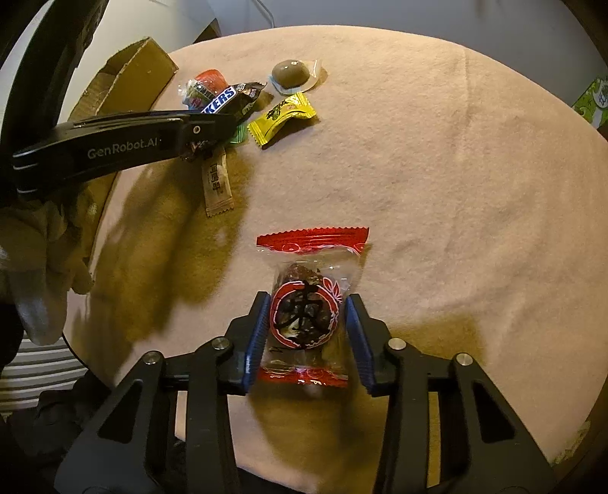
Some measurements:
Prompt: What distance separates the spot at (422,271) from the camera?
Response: The range from the camera to the spot at (422,271) is 11.4 centimeters.

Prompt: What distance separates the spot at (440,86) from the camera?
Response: The range from the camera to the spot at (440,86) is 12.5 centimeters.

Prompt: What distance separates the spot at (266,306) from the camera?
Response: The range from the camera to the spot at (266,306) is 9.9 centimeters.

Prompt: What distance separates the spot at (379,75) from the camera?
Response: The range from the camera to the spot at (379,75) is 13.6 centimeters.

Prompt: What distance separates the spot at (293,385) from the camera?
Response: The range from the camera to the spot at (293,385) is 12.1 centimeters.

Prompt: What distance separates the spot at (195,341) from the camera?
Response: The range from the camera to the spot at (195,341) is 13.7 centimeters.

